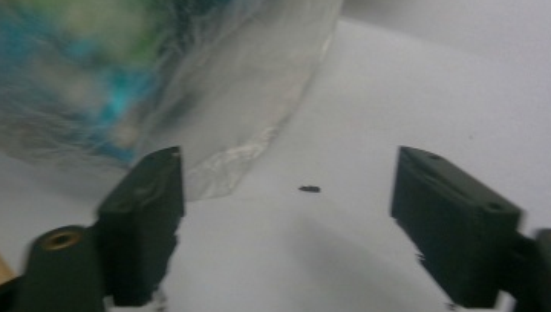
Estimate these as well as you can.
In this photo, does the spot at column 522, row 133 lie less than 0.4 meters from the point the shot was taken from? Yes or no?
yes
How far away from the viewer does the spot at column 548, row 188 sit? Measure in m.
0.15
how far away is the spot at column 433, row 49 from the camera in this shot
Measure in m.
0.20
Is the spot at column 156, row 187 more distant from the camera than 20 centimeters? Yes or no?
no
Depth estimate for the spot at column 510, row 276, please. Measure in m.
0.07
